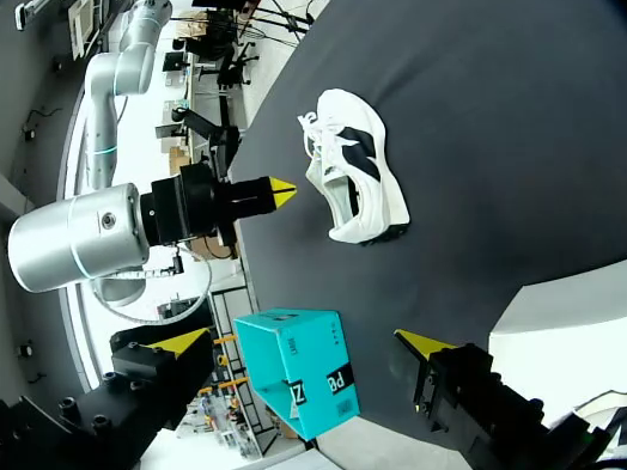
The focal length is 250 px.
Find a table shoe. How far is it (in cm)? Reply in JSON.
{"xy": [355, 166], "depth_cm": 34.3}
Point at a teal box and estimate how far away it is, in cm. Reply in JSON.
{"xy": [299, 370], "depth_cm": 47.4}
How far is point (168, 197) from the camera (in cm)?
23.7
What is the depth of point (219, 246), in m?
2.543
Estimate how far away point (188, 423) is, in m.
2.496
